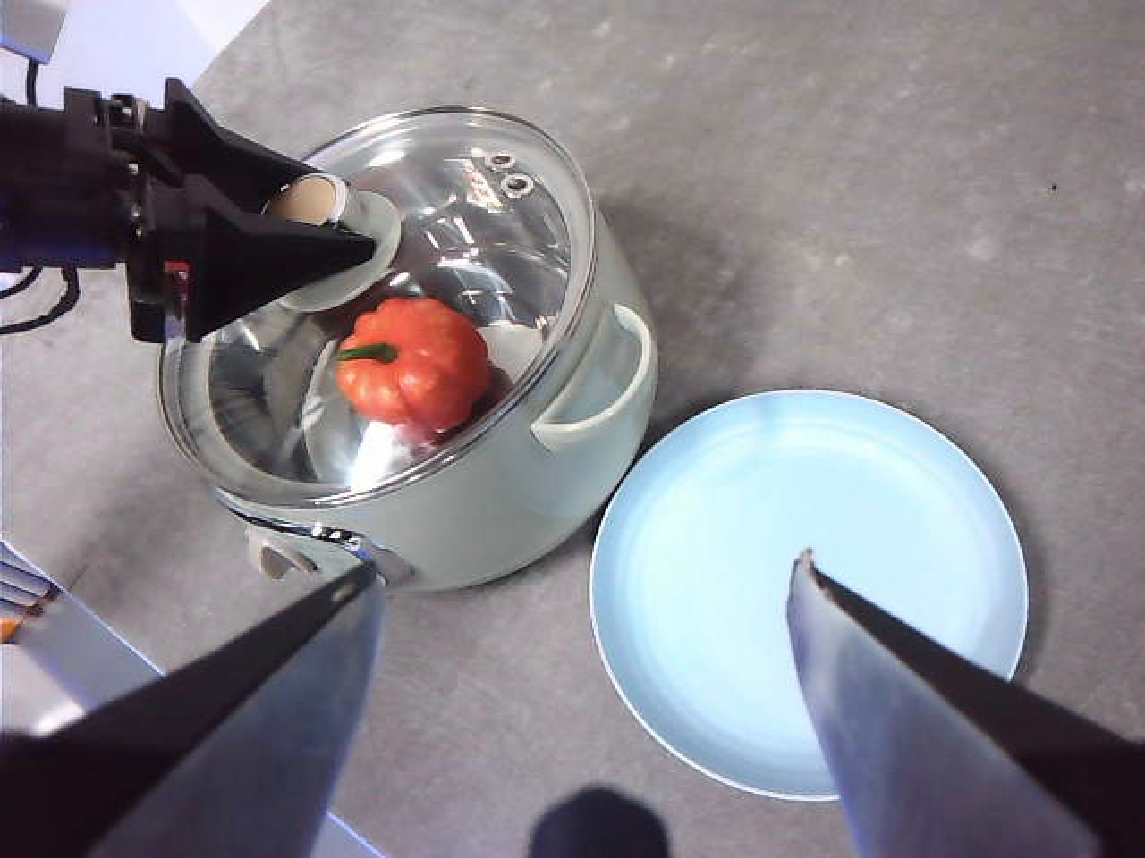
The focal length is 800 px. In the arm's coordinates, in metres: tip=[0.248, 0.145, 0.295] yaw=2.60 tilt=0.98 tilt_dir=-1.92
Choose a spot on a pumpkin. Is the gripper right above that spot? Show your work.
Pumpkin: pixel (415, 363)
Where the gripper would land: (747, 822)
Gap right in the image ≈ -0.136 m
Gap up in the image ≈ 0.198 m
Image right, in the arm's axes = (cos(yaw), sin(yaw)) = (cos(2.60), sin(2.60)) = (-0.857, 0.516)
Image up, in the arm's axes = (-sin(yaw), cos(yaw)) = (-0.516, -0.857)
Move = gap right × image right + gap up × image up = -0.136 × (-0.857, 0.516) + 0.198 × (-0.516, -0.857) = (0.014, -0.240) m
New position = tip + move = (0.248, 0.145) + (0.014, -0.240) = (0.262, -0.095) m
Length of the move = √(0.014² + (-0.240)²) = 0.240 m
Lined up (within 0.02 m)? 0.240 ≥ 0.02, so no
